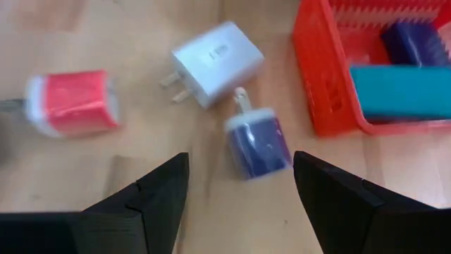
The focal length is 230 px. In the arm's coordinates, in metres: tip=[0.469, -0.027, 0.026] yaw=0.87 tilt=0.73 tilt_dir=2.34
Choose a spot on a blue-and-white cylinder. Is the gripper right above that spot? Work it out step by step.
Blue-and-white cylinder: at (257, 144)
Spot straight below the gripper: (241, 169)
Gap right in the image ~ 0.007 m
Gap up in the image ~ 0.011 m
Image right, in the arm's axes = (cos(yaw), sin(yaw)) = (cos(0.87), sin(0.87)) = (0.645, 0.764)
Image up, in the arm's axes = (-sin(yaw), cos(yaw)) = (-0.764, 0.645)
Move = gap right * image right + gap up * image up = 0.007 * (0.645, 0.764) + 0.011 * (-0.764, 0.645) = (-0.004, 0.012) m
Goal = tip + move = (0.469, -0.027) + (-0.004, 0.012) = (0.465, -0.015) m
Length of the move = sqrt((-0.004)**2 + 0.012**2) = 0.013 m
Lined up (within 0.02 m)? 0.013 < 0.02, so yes
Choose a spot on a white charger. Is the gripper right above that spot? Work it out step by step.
White charger: at (214, 63)
Spot straight below the gripper: (241, 169)
Gap right in the image ~ -0.016 m
Gap up in the image ~ 0.062 m
Image right, in the arm's axes = (cos(yaw), sin(yaw)) = (cos(0.87), sin(0.87)) = (0.645, 0.764)
Image up, in the arm's axes = (-sin(yaw), cos(yaw)) = (-0.764, 0.645)
Move = gap right * image right + gap up * image up = -0.016 * (0.645, 0.764) + 0.062 * (-0.764, 0.645) = (-0.058, 0.028) m
Goal = tip + move = (0.469, -0.027) + (-0.058, 0.028) = (0.411, 0.001) m
Length of the move = sqrt((-0.058)**2 + 0.028**2) = 0.064 m
Lined up (within 0.02 m)? 0.064 >= 0.02, so no
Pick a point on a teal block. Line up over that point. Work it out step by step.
Teal block: at (408, 89)
Spot straight below the gripper: (241, 169)
Gap right in the image ~ 0.107 m
Gap up in the image ~ 0.051 m
Image right, in the arm's axes = (cos(yaw), sin(yaw)) = (cos(0.87), sin(0.87)) = (0.645, 0.764)
Image up, in the arm's axes = (-sin(yaw), cos(yaw)) = (-0.764, 0.645)
Move = gap right * image right + gap up * image up = 0.107 * (0.645, 0.764) + 0.051 * (-0.764, 0.645) = (0.030, 0.115) m
Goal = tip + move = (0.469, -0.027) + (0.030, 0.115) = (0.499, 0.088) m
Length of the move = sqrt(0.030**2 + 0.115**2) = 0.119 m
Lined up before the move (within 0.02 m)? 0.119 >= 0.02, so no
